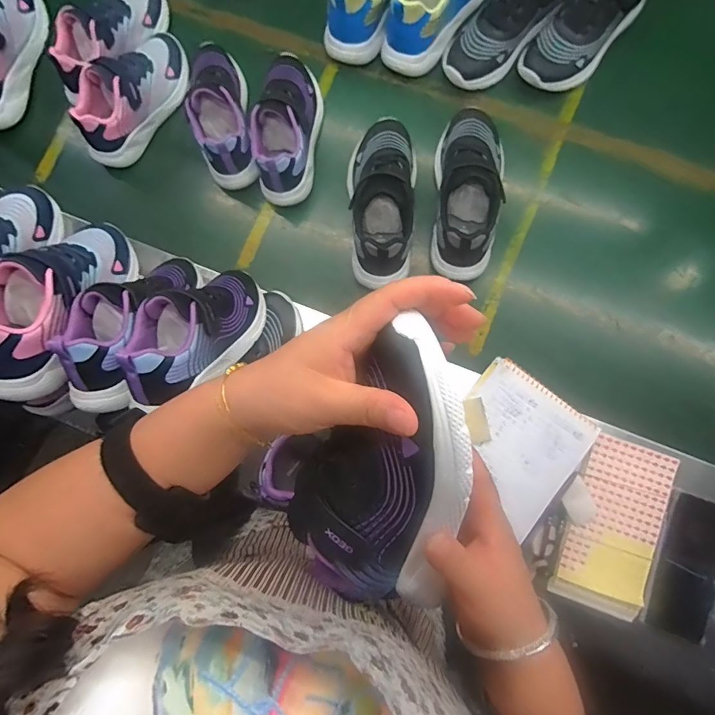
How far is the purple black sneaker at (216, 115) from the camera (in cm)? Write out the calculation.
Opposite edges: (210, 41), (229, 190)
Real span across the view ≈ 20.8 cm
Span in pixels = √((229 - 210)² + (190 - 41)²) = 150 px
Focal length ≈ 440 px
Distance from the camera = focal length × real span / span in pixels = 440 × 20.8 / 150 = 61.0 cm
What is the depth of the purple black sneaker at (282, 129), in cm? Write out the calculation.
Opposite edges: (295, 55), (273, 204)
Real span across the view ≈ 20.7 cm
Span in pixels = √((295 - 273)² + (204 - 55)²) = 151 px
Distance from the camera = focal length × real span / span in pixels = 440 × 20.7 / 151 = 60.3 cm
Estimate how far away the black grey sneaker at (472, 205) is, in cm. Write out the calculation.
Opposite edges: (473, 108), (464, 281)
Real span across the view ≈ 22.4 cm
Span in pixels = √((473 - 464)² + (281 - 108)²) = 173 px
Distance from the camera = focal length × real span / span in pixels = 440 × 22.4 / 173 = 57.0 cm
